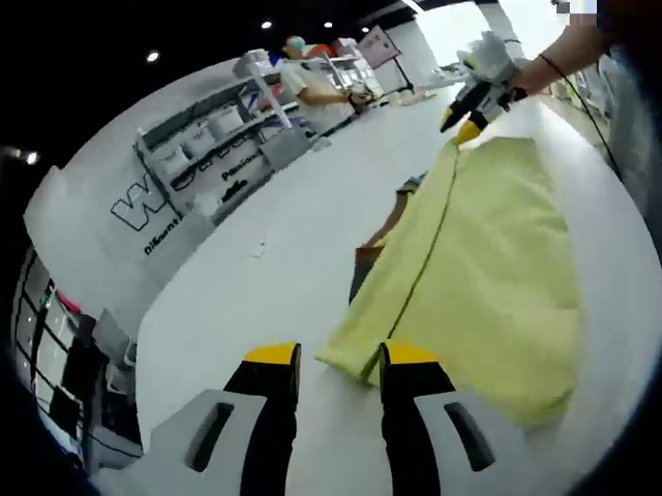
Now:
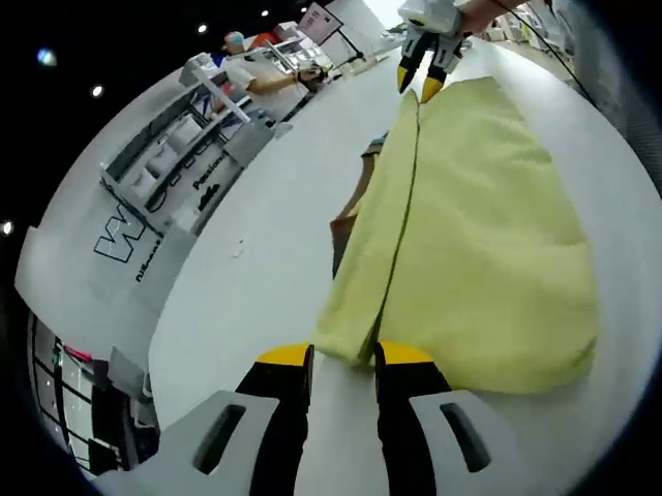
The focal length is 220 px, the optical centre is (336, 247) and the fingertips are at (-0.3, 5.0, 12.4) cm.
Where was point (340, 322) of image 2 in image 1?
[350, 341]
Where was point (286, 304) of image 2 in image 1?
[297, 313]
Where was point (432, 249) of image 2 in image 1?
[445, 294]
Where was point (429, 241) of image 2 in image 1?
[444, 286]
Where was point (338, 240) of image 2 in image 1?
[361, 266]
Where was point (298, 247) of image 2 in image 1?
[319, 264]
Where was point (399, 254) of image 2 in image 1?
[414, 294]
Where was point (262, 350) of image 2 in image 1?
[250, 348]
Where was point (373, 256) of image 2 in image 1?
[391, 290]
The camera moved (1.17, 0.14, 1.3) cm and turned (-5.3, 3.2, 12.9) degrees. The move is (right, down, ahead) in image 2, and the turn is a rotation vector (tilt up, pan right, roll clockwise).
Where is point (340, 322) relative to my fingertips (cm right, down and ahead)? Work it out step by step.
Same point in image 1: (350, 341)
Lens distortion: too large to triangulate
Depth ≈ 14.7 cm
Right of the camera ≈ 0.3 cm
Down from the camera ≈ 5.2 cm
From the fingertips = (right, down, depth) − fingertips = (0.3, 5.2, 14.7) − (-0.3, 5.0, 12.4) = (0.6, 0.2, 2.3) cm
Between the fingers? no
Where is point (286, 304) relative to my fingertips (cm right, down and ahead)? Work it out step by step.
Same point in image 1: (297, 313)
Lens distortion: too large to triangulate
Depth ≈ 20.8 cm
Right of the camera ≈ -4.9 cm
Down from the camera ≈ 5.6 cm
From the fingertips = (right, down, depth) − fingertips = (-4.9, 5.6, 20.8) − (-0.3, 5.0, 12.4) = (-4.6, 0.6, 8.4) cm
Between the fingers? no
